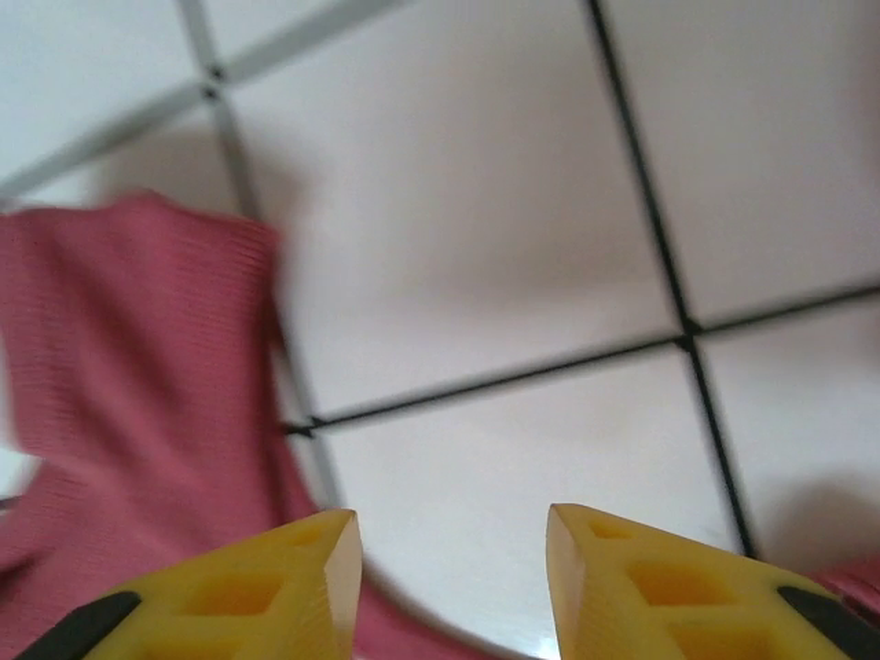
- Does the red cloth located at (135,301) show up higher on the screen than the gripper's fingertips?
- yes
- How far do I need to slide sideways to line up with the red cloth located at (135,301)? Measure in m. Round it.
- 0.09 m to the left
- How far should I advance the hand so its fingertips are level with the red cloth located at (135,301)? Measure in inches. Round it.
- 3 in
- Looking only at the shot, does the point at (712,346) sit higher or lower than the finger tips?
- higher
